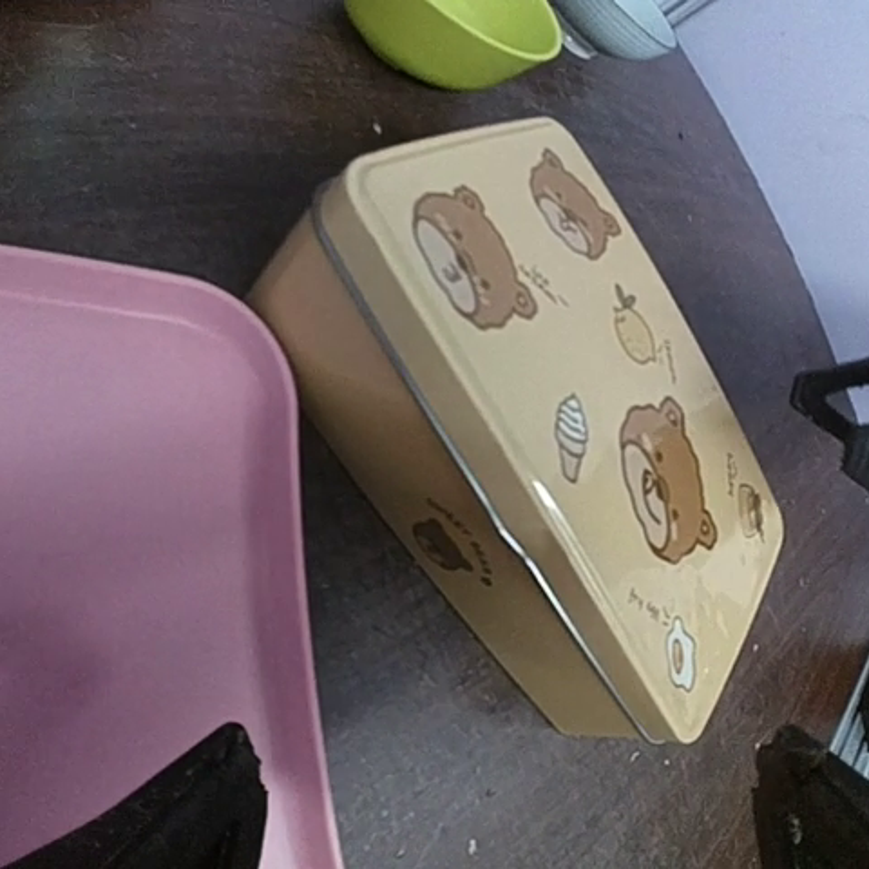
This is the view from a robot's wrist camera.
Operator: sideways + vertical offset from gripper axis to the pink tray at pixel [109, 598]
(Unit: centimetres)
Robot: 9.4 centimeters to the left and 0.6 centimeters up.
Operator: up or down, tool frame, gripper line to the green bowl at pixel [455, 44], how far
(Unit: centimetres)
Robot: 15.0 centimeters up.
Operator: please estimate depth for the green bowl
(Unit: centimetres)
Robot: 20.6 centimeters.
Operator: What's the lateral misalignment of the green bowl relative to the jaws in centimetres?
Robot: 2.3 centimeters to the left.
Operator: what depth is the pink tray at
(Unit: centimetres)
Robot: 11.9 centimeters.
